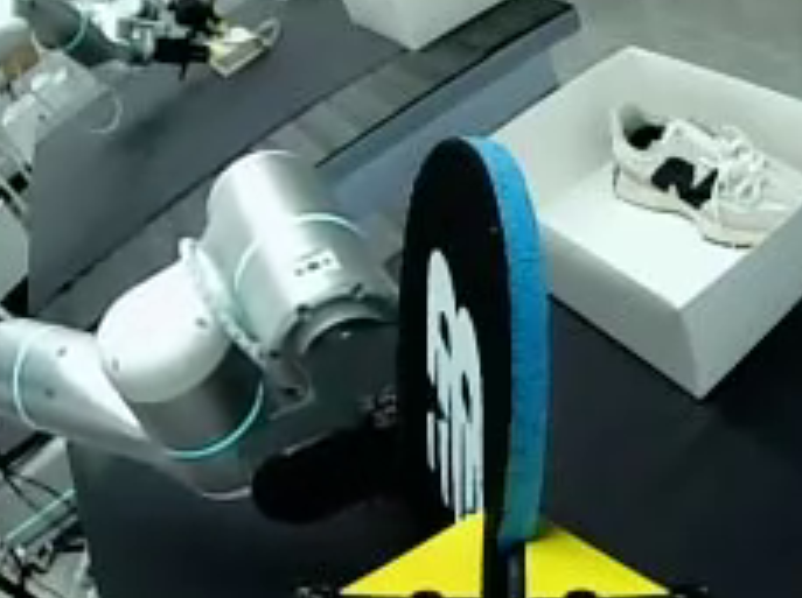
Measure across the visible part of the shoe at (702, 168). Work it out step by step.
Physical size ≈ 11.3 cm
Endpoints: (683, 212), (722, 126)
Apparent size = √((722 - 683)² + (212 - 126)²) = 94 px
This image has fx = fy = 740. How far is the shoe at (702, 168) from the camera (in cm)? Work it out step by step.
Distance = focal length · physical size / apparent size = 740 · 11.3 / 94 = 89.0 cm
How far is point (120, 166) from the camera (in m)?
1.660
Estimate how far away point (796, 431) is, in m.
0.631
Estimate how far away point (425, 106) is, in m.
1.378
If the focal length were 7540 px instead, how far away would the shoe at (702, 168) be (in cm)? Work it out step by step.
Distance = focal length · physical size / apparent size = 7540 · 11.3 / 94 = 906.4 cm
